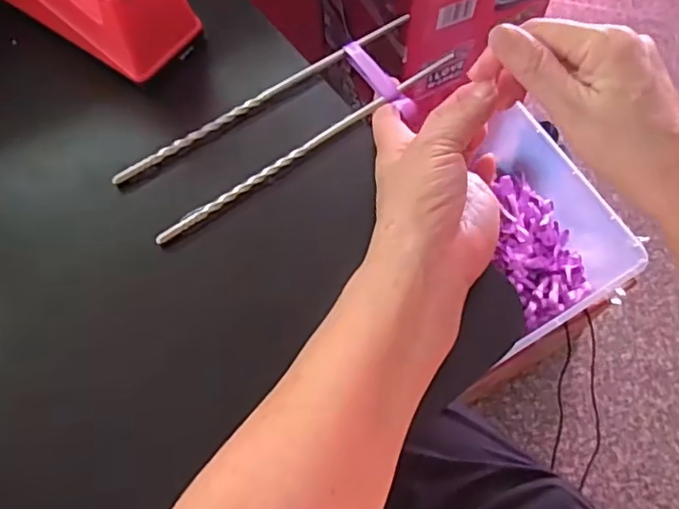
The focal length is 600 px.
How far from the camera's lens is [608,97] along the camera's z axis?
0.893 feet

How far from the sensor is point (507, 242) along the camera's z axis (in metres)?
0.768

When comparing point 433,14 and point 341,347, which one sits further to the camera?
point 433,14

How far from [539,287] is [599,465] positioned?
43.3 cm

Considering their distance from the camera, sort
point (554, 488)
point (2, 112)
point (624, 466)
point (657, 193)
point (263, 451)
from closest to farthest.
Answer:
1. point (263, 451)
2. point (657, 193)
3. point (554, 488)
4. point (2, 112)
5. point (624, 466)

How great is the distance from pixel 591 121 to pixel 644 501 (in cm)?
95.6

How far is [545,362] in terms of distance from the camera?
1089 millimetres

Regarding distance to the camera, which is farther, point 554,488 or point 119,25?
point 554,488

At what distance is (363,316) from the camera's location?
10.93 inches

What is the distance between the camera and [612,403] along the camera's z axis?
1.062m

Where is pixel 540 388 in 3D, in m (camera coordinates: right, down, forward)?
(0.368, 0.243, 1.076)

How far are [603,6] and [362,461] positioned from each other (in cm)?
161.1

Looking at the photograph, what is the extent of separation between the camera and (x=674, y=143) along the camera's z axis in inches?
10.48

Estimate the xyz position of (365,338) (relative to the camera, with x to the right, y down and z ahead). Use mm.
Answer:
(12, 38, 271)

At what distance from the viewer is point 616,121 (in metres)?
0.271

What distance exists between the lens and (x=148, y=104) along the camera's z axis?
424 mm

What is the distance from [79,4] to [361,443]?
305mm

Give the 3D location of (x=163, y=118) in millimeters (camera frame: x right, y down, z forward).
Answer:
(-123, -97, 433)

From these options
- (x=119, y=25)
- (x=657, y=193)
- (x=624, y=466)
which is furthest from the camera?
(x=624, y=466)

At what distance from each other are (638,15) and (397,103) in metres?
1.453

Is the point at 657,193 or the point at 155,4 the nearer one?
the point at 657,193

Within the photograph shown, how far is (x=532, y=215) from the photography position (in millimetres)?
805

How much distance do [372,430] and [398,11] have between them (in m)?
0.459
